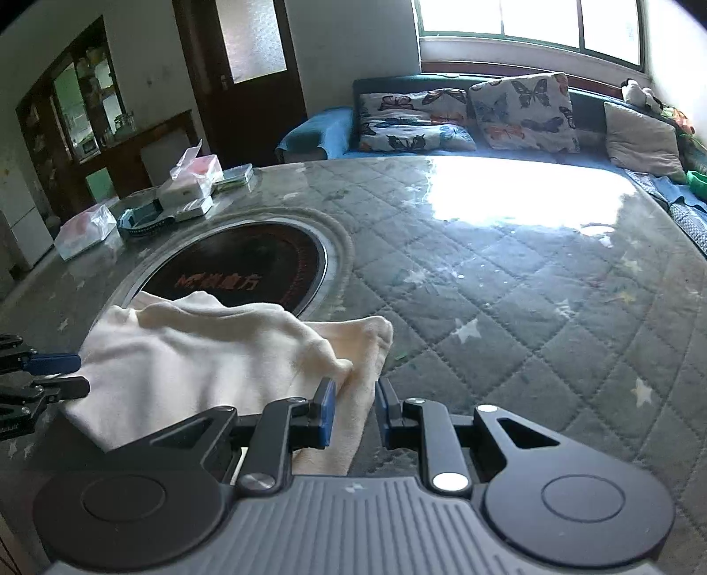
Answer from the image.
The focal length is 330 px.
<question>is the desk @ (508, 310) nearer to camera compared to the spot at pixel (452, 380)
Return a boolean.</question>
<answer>False</answer>
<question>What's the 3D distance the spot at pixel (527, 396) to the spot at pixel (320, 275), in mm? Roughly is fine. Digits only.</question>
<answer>205</answer>
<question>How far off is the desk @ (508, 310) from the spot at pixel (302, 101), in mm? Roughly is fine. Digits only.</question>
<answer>2188</answer>
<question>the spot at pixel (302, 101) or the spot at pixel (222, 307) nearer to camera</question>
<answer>spot at pixel (222, 307)</answer>
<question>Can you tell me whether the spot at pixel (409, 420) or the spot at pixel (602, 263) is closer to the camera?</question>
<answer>spot at pixel (409, 420)</answer>
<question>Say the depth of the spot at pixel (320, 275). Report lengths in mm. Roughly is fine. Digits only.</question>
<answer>304</answer>
